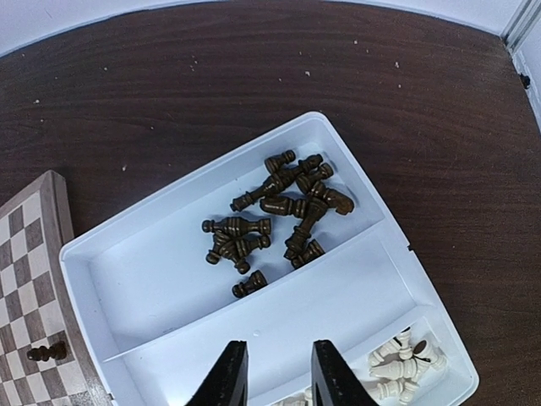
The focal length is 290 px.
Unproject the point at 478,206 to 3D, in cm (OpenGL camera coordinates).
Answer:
(20.8, -0.6, -24.2)

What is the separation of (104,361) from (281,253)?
0.180 m

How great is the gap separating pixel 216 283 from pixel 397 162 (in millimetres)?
201

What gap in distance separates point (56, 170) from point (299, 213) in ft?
0.975

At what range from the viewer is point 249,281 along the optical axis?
222mm

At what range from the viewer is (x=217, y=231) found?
0.230m

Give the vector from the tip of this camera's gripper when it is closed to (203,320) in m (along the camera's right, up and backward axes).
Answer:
(-0.060, -0.043, -0.125)

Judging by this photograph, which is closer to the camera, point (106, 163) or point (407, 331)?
point (407, 331)

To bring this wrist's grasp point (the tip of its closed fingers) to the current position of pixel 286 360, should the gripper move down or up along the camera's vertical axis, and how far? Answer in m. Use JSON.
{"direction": "down", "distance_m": 0.075}

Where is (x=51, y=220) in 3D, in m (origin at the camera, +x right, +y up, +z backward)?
(-0.231, -0.020, -0.235)

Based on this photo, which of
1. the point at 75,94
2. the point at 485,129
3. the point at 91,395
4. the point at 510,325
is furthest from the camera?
the point at 75,94

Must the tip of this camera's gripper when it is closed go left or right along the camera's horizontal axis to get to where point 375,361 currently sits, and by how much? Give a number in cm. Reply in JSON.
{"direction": "right", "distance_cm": 7.9}

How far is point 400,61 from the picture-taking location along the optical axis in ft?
0.992

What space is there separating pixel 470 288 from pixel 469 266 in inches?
0.83

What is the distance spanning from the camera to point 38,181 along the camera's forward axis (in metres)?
0.250

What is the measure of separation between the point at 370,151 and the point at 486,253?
0.157 meters

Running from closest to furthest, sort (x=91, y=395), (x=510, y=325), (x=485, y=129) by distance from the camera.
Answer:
(x=91, y=395) → (x=510, y=325) → (x=485, y=129)

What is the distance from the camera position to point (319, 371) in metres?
0.076

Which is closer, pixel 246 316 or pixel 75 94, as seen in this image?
pixel 246 316

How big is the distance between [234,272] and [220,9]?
14.15 inches

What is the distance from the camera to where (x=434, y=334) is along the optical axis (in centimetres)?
19.3

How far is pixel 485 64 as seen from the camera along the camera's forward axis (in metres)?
0.302

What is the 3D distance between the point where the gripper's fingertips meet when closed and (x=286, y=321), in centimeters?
13.4

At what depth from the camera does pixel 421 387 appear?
0.184m

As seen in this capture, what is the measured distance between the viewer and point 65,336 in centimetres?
19.9

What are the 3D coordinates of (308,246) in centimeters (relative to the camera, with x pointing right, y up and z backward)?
(2.7, -3.6, -22.7)

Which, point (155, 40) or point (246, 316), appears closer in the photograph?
point (246, 316)
